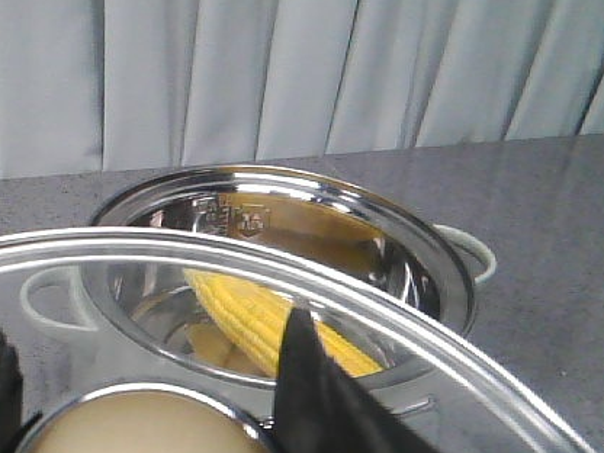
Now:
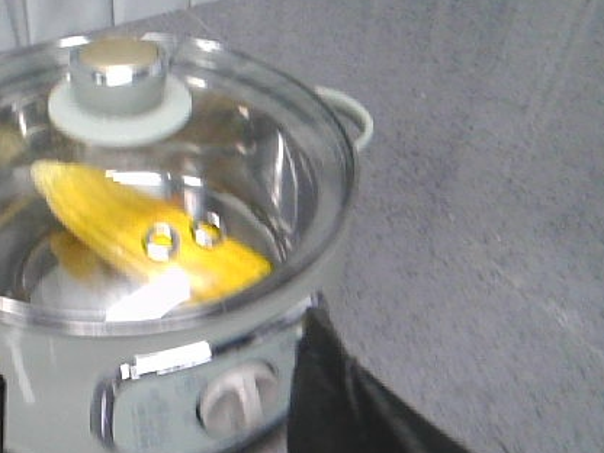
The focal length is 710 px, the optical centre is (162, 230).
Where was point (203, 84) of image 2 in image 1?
[345, 212]
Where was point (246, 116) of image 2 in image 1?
[379, 247]
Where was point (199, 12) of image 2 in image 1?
[333, 160]
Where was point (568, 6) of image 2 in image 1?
out of view
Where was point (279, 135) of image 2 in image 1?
[407, 267]
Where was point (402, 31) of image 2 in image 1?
[526, 203]
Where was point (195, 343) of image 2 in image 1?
hidden
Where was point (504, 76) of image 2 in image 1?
out of view
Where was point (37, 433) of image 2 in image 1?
out of view
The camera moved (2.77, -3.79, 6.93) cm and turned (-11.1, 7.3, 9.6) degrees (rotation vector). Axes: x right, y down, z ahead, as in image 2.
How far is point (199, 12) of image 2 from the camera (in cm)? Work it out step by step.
Match in image 1: (333, 160)
Lens distortion: small
Corrected for the turn = (333, 160) rotated by (11.1, -7.3, -9.6) degrees = (219, -1)
Parallax in x = 219 - 199 = 20 px
Pixels from centre = 219 - 162 = 57 px
Depth = (focal length × move right - pixels from centre × move ahead) / parallax = (710 × 2.77 - 57 × 6.93) / 20 = (1966.7 - 395.01) / 20 = 1571.69 / 20 = 78.6 cm
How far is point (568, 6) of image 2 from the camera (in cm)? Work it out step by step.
Match in image 1: out of view, so can't triangulate
Estimated depth ≈ 78.4 cm
